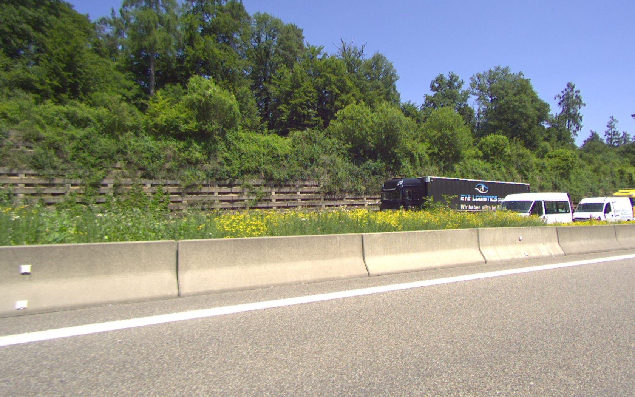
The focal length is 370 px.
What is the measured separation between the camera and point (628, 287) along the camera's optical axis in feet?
21.7

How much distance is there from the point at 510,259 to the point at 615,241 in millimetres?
6020

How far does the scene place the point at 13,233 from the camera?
5192 mm

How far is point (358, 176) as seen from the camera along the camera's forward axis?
36.4 meters

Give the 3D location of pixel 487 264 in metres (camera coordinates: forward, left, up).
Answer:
(8.54, -3.92, -1.46)

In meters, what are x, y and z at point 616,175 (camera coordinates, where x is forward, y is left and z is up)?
(65.22, -52.54, 3.97)

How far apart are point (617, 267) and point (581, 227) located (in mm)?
3647

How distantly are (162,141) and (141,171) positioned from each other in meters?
2.71

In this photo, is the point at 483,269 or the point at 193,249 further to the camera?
the point at 483,269

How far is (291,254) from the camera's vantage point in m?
6.63

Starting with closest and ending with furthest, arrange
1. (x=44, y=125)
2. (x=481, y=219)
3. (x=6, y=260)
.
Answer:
(x=6, y=260) → (x=481, y=219) → (x=44, y=125)

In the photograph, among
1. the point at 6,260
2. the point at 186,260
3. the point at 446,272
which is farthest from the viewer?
the point at 446,272

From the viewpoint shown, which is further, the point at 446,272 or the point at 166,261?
the point at 446,272

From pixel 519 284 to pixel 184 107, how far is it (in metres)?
26.8

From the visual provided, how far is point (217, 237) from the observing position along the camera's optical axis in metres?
6.00

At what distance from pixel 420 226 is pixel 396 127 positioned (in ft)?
99.6

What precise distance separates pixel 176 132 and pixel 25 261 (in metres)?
26.4

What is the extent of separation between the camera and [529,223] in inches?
419

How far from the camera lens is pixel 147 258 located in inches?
214

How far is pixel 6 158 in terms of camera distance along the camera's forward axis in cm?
2292

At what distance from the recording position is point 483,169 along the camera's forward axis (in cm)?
4664

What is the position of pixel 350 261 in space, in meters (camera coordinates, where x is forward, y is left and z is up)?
(7.22, -0.65, -1.17)

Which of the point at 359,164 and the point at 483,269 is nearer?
the point at 483,269
